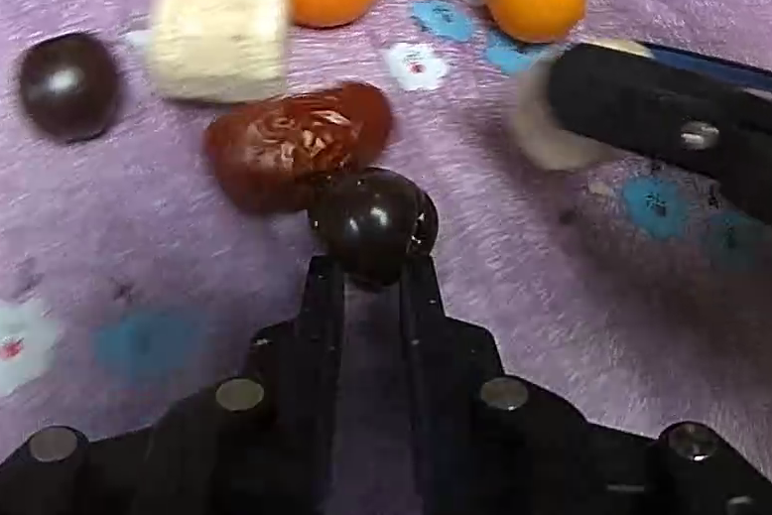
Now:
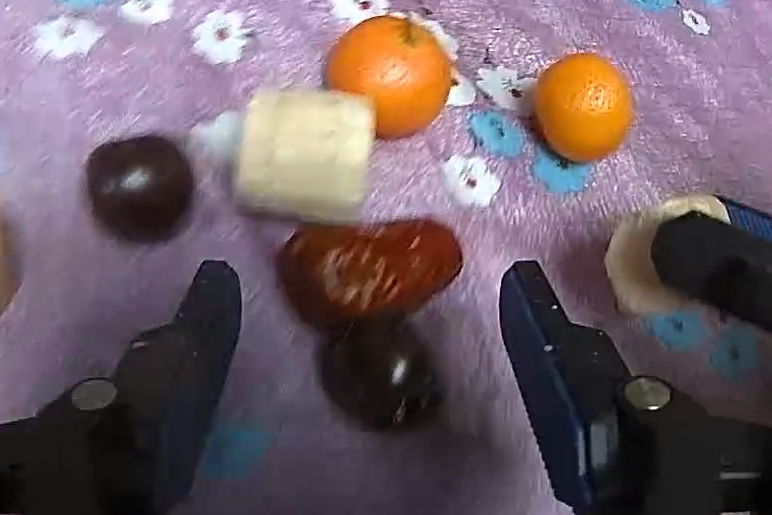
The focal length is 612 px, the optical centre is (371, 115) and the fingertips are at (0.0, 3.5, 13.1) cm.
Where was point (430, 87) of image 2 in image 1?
out of view
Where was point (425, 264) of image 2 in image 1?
[344, 122]
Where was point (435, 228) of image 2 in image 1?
[357, 91]
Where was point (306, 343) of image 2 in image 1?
[236, 226]
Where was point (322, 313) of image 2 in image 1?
[246, 189]
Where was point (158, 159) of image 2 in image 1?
[80, 57]
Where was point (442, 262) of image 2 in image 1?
[367, 126]
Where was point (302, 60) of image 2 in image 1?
out of view
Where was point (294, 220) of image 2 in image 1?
[219, 103]
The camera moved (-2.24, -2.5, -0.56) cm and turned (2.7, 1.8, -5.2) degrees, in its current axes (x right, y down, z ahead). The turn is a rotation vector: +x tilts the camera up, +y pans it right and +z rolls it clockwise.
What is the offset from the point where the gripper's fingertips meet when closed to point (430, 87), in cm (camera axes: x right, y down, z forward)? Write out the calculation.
Same point in image 1: out of view, so can't triangulate
Depth: about 17.4 cm
Right of the camera = (x - centre x) * depth / focal length = (430 - 371) * 17.4 / 612 = 1.7 cm
Down from the camera = (y - centre y) * depth / focal length = (87 - 115) * 17.4 / 612 = -0.8 cm
From the fingertips = (right, down, depth) - fingertips = (1.7, -0.8, 17.4) - (0.0, 3.5, 13.1) = (1.7, -4.3, 4.3) cm
Between the fingers? no
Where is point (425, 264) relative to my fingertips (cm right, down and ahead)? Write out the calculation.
Same point in image 1: (344, 122)
Lens distortion: small
With the camera's turn undone = (344, 122) rotated by (-2.7, -1.8, 5.2) degrees = (323, 148)
Disparity in y = 148 - 264 = -116 px
Pixels from centre = 148 - 115 = 33 px
Depth = (focal length * move down - pixels from centre * move ahead) / disparity = (612 * (-2.5) - 33 * (-0.56)) / (-116) = (-1530 - (-18.48)) / (-116) = -1511.52 / (-116) = 13.0 cm
Right of the camera = (x - centre x) * depth / focal length = (425 - 371) * 13.0 / 612 = 1.1 cm
Down from the camera = (y - centre y) * depth / focal length = (264 - 115) * 13.0 / 612 = 3.2 cm
From the fingertips = (right, down, depth) - fingertips = (1.1, 3.2, 13.0) - (0.0, 3.5, 13.1) = (1.1, -0.3, -0.1) cm
Between the fingers? yes
